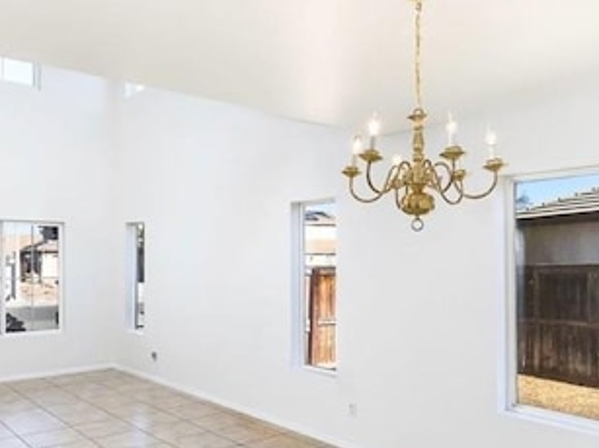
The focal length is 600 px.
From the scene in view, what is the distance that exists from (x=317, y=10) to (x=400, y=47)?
1.81 ft

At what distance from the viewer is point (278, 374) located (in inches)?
210

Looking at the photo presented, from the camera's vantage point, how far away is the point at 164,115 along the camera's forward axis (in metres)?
6.92

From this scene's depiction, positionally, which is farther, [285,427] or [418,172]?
[285,427]

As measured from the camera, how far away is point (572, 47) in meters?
2.78

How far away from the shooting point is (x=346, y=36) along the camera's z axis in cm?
259

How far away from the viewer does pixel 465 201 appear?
12.9 ft

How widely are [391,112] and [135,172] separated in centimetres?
441

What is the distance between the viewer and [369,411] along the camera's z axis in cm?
451

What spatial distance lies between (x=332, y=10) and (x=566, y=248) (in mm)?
2259

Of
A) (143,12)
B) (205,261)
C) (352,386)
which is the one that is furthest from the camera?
(205,261)

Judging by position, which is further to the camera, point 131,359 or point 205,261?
point 131,359

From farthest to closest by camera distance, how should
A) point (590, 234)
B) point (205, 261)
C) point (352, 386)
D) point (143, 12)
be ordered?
1. point (205, 261)
2. point (352, 386)
3. point (590, 234)
4. point (143, 12)

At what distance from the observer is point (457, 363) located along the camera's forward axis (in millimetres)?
3958

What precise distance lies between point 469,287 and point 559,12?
6.41 ft

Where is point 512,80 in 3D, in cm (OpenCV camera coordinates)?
(109, -73, 324)

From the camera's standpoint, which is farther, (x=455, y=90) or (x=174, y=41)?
(x=455, y=90)

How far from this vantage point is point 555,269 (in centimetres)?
378

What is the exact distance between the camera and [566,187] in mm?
3722

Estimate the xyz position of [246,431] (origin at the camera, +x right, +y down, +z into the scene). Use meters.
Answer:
(-0.46, 1.81, 5.09)

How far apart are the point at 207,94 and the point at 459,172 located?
1609 mm

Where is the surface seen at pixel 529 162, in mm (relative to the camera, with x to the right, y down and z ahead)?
(1357, -355, 3689)

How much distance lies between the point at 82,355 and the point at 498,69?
20.9ft
